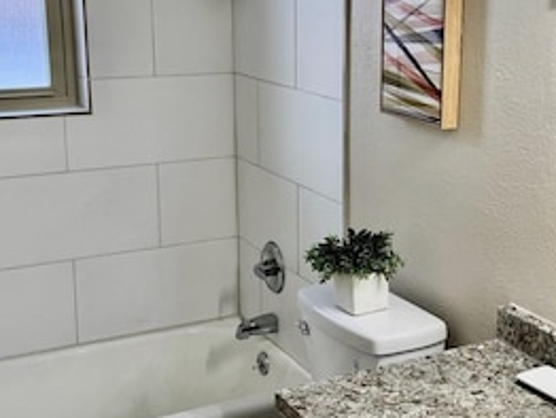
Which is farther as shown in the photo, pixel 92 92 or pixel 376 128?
pixel 92 92

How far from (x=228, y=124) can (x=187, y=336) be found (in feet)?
2.56

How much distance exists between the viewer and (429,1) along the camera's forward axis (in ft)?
6.62

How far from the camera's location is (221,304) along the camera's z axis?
3485 millimetres

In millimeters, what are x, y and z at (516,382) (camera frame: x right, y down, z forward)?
(454, 330, 1735)

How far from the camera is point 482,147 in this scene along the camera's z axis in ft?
6.52

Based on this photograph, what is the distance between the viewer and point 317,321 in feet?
7.29

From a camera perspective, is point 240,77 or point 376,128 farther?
point 240,77

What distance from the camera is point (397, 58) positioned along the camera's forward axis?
2.18 m

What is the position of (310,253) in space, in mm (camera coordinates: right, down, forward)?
(80, 105, 2197)

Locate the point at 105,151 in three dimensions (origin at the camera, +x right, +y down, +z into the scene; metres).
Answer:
(-0.58, -0.20, 3.15)

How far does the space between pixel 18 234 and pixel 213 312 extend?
30.6 inches

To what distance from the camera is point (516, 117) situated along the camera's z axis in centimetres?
187

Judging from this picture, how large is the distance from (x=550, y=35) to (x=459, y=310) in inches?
27.9

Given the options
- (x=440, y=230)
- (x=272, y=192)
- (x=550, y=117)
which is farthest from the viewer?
(x=272, y=192)

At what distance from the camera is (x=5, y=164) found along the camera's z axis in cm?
304

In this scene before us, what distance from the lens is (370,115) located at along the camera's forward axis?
2393 mm

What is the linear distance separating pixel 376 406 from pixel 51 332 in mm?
1828

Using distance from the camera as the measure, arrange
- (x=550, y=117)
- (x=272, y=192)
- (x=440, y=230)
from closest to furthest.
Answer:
(x=550, y=117), (x=440, y=230), (x=272, y=192)

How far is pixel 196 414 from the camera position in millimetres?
2702

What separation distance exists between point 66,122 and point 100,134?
0.12 m

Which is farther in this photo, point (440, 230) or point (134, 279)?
point (134, 279)

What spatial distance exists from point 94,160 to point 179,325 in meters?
0.70
